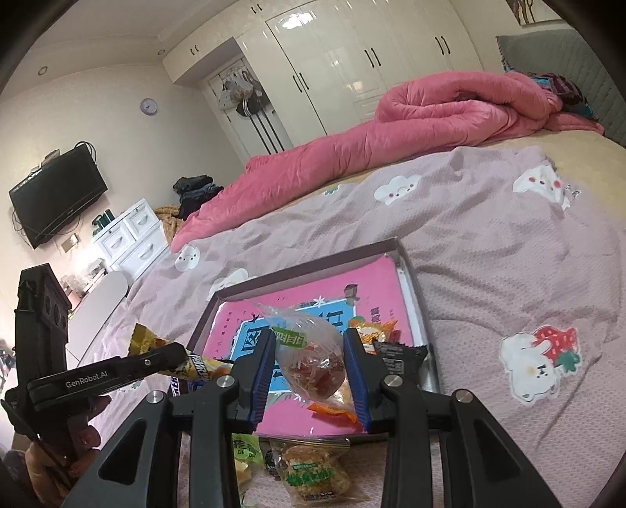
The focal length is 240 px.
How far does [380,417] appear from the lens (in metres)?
0.063

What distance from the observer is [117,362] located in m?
0.114

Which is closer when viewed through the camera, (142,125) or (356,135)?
(356,135)

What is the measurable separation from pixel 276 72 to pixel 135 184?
1.783 meters

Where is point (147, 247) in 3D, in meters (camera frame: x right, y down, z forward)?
(-1.120, -0.177, 1.376)

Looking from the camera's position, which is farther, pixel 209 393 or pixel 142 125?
pixel 142 125

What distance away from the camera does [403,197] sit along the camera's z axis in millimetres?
378

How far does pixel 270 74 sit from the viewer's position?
184.6cm

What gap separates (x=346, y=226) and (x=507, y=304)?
28.3cm

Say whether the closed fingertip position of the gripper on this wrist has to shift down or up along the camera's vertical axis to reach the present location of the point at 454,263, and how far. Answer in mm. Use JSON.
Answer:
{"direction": "up", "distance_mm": 46}

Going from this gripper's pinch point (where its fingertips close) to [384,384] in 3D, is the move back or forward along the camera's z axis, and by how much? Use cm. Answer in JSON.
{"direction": "back", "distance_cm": 5.5}

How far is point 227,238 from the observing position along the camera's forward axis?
0.572 metres

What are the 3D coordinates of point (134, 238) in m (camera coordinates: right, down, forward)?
(-1.184, -0.231, 1.291)

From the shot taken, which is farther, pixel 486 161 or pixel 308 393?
pixel 486 161

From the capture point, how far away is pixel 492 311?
0.590ft

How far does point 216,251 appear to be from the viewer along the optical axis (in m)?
0.545

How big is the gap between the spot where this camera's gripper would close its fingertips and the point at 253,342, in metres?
0.191

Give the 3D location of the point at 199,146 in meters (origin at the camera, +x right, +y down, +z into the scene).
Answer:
(-1.346, -1.546, 2.408)

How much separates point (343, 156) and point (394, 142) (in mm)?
157

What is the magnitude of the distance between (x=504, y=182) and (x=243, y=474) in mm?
526

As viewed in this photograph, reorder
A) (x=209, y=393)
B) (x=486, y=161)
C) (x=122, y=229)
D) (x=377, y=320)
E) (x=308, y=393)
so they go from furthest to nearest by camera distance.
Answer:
(x=122, y=229), (x=486, y=161), (x=377, y=320), (x=308, y=393), (x=209, y=393)

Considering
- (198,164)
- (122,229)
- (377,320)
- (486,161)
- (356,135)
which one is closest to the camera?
(377,320)

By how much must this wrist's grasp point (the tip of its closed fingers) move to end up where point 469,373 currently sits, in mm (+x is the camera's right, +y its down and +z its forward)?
(129, 45, 23)

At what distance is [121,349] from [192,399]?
1.758ft

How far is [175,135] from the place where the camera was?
2044 millimetres

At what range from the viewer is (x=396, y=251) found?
290 millimetres
